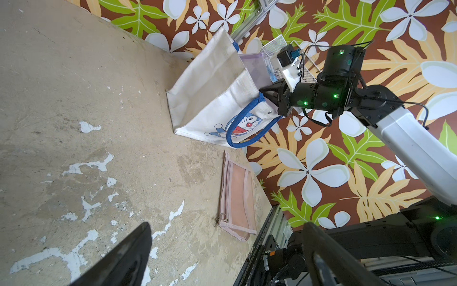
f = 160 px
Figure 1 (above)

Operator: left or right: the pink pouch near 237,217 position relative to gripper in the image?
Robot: right
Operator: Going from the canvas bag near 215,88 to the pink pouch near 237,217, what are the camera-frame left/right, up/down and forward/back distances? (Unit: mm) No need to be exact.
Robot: right: 56 mm; down: 310 mm; forward: 31 mm
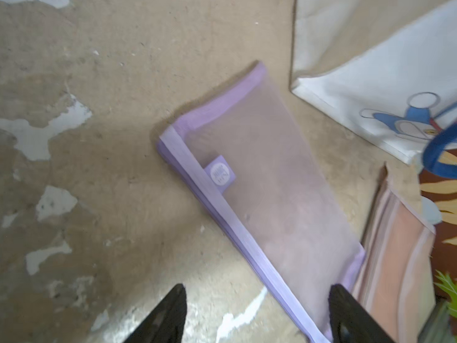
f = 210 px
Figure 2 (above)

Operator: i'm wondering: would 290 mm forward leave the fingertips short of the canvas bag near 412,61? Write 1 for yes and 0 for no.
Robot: 0
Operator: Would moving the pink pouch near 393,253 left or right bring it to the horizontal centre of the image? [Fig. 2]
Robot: left
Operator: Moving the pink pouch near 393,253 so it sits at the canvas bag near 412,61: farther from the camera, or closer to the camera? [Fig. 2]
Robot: closer
